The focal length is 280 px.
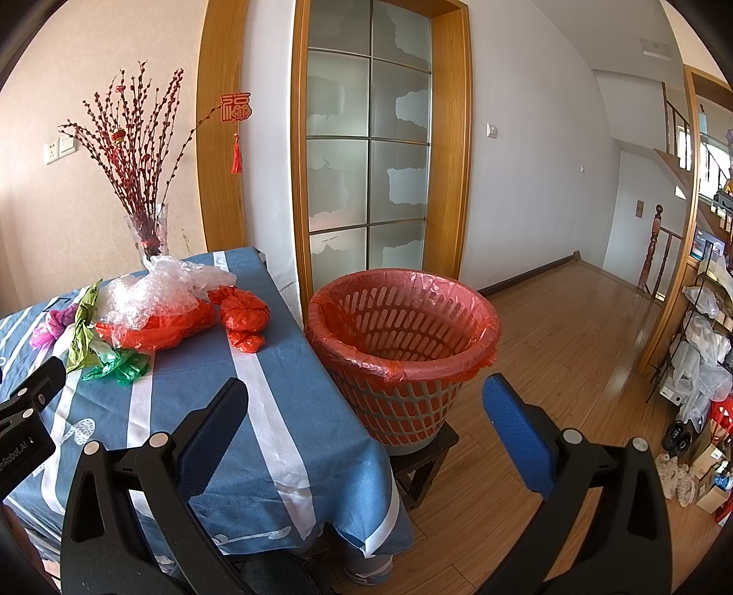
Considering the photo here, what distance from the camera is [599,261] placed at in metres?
3.702

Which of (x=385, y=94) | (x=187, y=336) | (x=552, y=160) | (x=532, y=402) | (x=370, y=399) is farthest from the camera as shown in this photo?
(x=552, y=160)

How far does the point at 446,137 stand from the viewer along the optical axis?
1.441 meters

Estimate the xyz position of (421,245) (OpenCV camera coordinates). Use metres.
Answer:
(0.383, -0.359, 1.897)

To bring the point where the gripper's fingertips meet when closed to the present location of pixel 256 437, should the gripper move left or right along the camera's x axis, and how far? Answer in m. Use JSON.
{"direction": "left", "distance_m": 0.092}

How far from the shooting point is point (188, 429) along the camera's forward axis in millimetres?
67

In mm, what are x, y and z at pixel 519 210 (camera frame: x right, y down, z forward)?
(1189, -673, 1881)

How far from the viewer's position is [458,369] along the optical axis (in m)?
0.307

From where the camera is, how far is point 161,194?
76.1cm

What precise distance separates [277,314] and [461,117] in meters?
1.538

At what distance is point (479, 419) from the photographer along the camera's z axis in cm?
106.3

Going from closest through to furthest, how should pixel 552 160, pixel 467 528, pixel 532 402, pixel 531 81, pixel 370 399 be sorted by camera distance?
1. pixel 370 399
2. pixel 467 528
3. pixel 532 402
4. pixel 531 81
5. pixel 552 160

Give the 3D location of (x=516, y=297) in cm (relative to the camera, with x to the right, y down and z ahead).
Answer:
(121.3, -0.4, 205.9)

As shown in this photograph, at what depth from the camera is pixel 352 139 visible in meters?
1.339

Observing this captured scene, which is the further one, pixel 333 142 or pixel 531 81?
pixel 531 81

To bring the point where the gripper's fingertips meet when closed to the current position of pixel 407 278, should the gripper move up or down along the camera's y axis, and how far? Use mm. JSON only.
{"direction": "up", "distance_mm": 73}

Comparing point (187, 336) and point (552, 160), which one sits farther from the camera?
point (552, 160)

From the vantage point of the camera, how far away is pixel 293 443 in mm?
202

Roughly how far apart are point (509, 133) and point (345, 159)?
3.817 ft

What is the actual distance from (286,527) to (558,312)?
2.289 metres

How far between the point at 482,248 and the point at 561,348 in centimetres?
86.2

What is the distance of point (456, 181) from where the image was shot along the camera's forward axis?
4.871 ft

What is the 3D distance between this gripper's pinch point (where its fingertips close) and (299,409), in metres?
0.136

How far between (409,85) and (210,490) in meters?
1.881

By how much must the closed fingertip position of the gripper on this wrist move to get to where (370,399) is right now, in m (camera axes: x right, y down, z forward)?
(0.006, 0.102, 0.240)

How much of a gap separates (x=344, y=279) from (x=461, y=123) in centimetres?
138.1

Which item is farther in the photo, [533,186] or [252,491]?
[533,186]
